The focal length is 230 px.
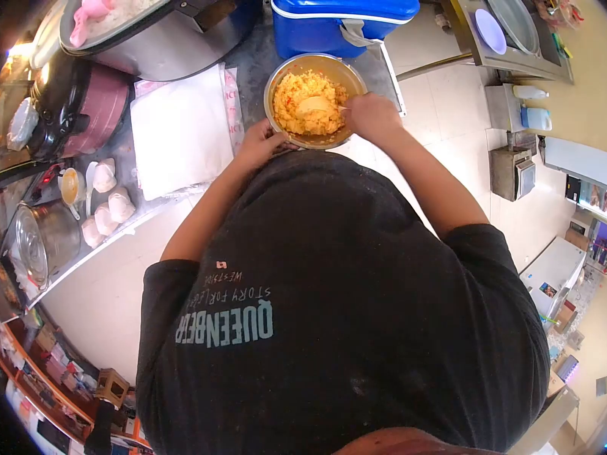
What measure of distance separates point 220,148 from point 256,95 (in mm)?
146

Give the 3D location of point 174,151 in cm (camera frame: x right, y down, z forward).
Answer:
(-30.7, -17.5, 46.8)

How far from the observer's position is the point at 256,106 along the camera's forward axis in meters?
0.475

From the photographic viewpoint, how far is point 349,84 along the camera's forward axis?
450 mm

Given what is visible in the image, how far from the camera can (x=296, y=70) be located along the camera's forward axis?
42.9 centimetres

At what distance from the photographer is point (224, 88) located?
453mm

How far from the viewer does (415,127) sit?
1395 mm

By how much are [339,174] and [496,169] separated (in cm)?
213.1

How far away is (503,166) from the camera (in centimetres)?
142.9

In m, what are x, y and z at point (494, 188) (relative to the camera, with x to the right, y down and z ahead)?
(1.810, -0.383, 1.651)

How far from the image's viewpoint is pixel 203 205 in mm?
370

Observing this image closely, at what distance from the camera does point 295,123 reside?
452mm

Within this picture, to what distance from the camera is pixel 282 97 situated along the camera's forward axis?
1.448ft

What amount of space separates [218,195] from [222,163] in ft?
0.515

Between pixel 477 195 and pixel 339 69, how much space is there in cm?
191.3

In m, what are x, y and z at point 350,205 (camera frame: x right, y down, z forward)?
(0.051, -0.024, 0.250)

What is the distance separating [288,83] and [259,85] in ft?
0.258

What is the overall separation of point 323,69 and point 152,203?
0.521 m
